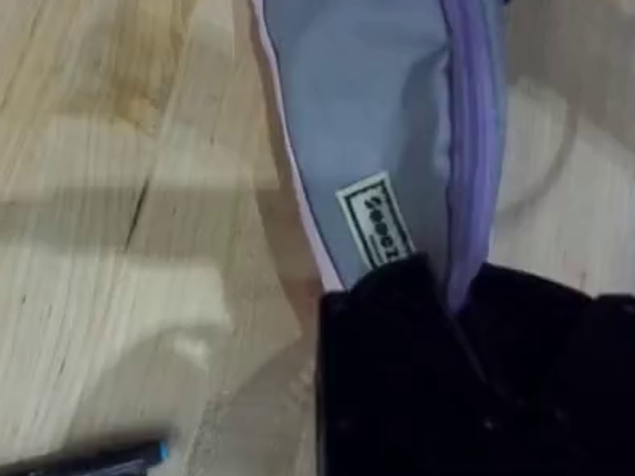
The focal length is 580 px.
Need the closer of the spot at (198, 356) and the spot at (443, 209) to the camera.

The spot at (443, 209)

What depth does the camera see the spot at (58, 68) at?

0.248 metres

Range to the spot at (310, 178)?

0.227 metres

Estimate the real-world distance between the spot at (222, 266) and the spot at (310, 178).

0.059 metres

depth from camera for the spot at (368, 36)

0.209 metres

